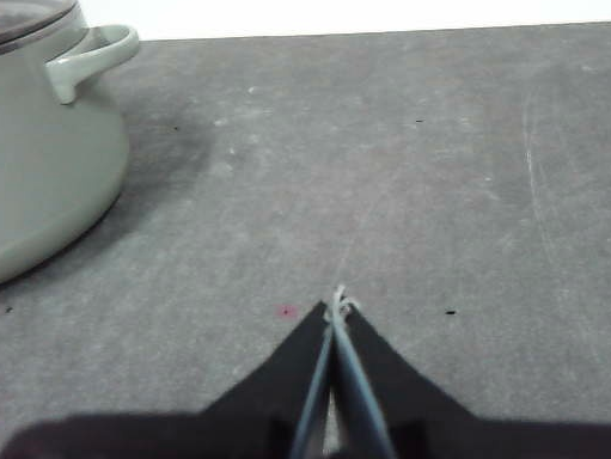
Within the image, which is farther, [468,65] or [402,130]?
[468,65]

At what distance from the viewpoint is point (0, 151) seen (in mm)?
284

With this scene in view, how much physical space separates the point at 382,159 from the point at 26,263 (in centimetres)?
25.5

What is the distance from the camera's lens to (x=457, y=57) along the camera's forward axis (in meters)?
0.60

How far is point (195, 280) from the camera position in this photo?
0.33 meters

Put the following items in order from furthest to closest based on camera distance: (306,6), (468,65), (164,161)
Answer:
(306,6) → (468,65) → (164,161)

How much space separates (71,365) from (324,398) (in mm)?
207

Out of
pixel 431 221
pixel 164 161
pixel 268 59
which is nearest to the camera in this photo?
pixel 431 221

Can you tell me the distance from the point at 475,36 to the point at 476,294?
483 mm

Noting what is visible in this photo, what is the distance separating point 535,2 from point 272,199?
0.49 meters

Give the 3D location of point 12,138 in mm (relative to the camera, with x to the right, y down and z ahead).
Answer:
(-150, -47, 287)

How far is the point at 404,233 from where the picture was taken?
34.5 centimetres

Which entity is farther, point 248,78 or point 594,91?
point 248,78

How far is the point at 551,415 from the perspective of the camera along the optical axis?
232 mm

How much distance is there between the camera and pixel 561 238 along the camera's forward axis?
0.33 m

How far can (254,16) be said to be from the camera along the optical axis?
711 millimetres

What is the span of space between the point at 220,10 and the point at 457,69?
0.33 m

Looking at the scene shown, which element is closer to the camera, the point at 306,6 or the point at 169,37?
the point at 306,6

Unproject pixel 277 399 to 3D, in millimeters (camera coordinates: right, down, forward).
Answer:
(-4, 26, 84)

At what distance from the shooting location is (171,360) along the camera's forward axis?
0.28 m

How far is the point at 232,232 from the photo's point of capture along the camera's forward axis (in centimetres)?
36.1

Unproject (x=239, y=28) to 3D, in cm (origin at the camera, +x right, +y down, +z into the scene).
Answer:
(-8.8, -27.1, 72.3)

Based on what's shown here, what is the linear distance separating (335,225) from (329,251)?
0.03 meters
